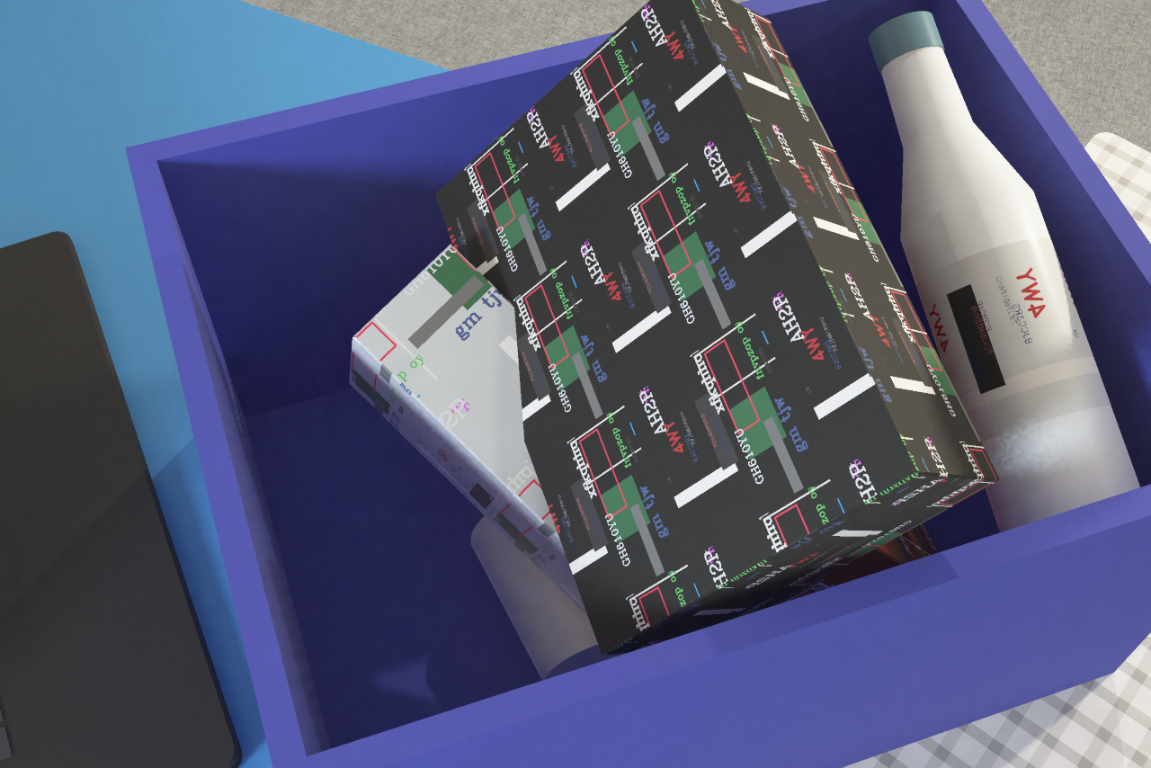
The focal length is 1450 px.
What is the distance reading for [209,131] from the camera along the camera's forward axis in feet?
2.086

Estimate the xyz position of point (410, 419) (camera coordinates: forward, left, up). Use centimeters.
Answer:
(63.0, 7.2, -1.5)

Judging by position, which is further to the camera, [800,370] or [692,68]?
[692,68]

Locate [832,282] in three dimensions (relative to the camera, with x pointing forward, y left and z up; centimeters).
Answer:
(50.5, -9.0, 3.5)

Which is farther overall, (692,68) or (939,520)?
(939,520)

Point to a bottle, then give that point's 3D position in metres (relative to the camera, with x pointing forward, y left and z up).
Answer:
[996, 295], at (0.603, -0.176, 0.037)

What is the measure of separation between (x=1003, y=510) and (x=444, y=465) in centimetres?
24.4

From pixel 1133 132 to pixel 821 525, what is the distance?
1919 mm

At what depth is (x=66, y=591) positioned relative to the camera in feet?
2.439

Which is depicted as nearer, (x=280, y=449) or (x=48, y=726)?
(x=48, y=726)

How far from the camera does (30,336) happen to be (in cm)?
82.6

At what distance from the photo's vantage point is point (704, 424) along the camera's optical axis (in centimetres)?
53.1

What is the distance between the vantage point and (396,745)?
0.491 m

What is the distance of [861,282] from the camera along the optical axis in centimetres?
52.5

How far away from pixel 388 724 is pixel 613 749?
0.193m

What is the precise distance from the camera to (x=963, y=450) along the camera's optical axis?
0.510 metres

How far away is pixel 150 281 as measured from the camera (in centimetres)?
86.3

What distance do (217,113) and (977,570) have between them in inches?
23.83
